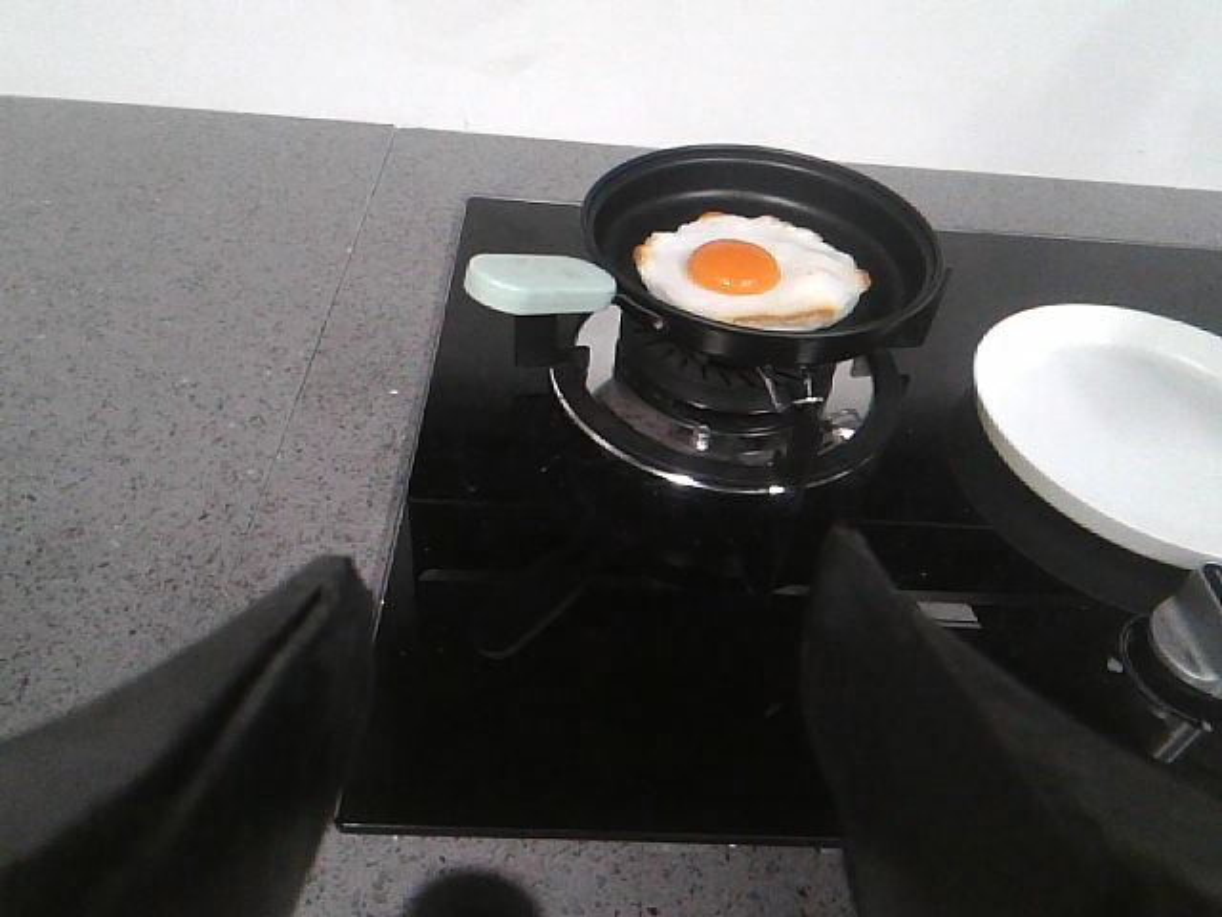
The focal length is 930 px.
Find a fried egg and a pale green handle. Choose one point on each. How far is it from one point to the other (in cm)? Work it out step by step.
Fried egg: pixel (760, 272), depth ≈ 42.0 cm
Pale green handle: pixel (520, 285), depth ≈ 32.7 cm
Offset in the image plane ≈ 10.1 cm
Depth offset = 42.0 − 32.7 = 9.3 cm
Distance = √(offset in the image plane² + depth offset²) = √(10.1² + 9.3²) = 13.7 cm
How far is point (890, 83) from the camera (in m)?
0.656
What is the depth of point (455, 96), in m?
0.661
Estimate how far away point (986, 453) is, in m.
0.455
